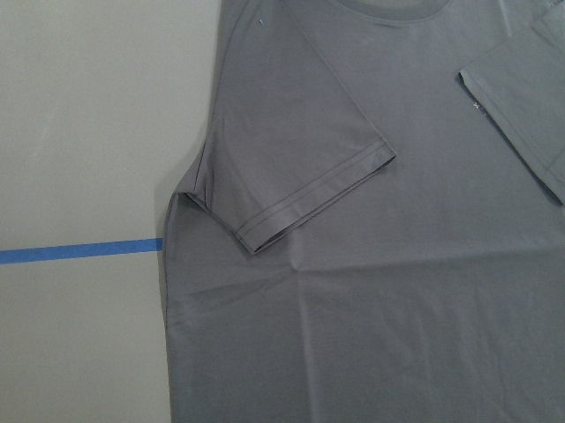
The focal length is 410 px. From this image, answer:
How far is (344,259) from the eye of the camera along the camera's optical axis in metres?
0.35

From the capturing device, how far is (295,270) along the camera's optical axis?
1.126 feet

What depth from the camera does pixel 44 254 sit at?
308 mm

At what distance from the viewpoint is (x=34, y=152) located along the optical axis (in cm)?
32.6

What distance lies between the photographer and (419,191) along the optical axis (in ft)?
1.27

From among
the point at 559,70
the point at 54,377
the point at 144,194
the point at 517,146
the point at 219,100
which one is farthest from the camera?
the point at 559,70

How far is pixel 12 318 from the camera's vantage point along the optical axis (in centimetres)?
29.2

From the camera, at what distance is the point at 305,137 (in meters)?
0.38

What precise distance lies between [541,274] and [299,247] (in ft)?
0.79

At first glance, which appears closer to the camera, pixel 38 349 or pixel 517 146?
pixel 38 349

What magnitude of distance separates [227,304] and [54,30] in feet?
0.92

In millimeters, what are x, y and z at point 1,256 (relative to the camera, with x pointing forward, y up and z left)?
(302, -31, 208)

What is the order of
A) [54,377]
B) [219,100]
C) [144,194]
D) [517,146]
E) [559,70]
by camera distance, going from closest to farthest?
[54,377]
[144,194]
[219,100]
[517,146]
[559,70]

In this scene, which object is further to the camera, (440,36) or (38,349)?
(440,36)

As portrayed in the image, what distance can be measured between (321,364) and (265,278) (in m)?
0.08

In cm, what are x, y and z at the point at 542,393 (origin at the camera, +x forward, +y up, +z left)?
(36.2, -16.0, -23.0)

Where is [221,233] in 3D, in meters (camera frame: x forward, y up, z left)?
(0.339, -0.016, 0.051)

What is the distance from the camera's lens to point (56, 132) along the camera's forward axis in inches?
13.12

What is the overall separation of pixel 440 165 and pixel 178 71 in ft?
0.86

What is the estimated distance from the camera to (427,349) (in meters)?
0.35

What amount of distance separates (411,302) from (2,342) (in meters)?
0.32

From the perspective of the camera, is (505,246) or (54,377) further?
(505,246)

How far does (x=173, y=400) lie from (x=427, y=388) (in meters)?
0.20
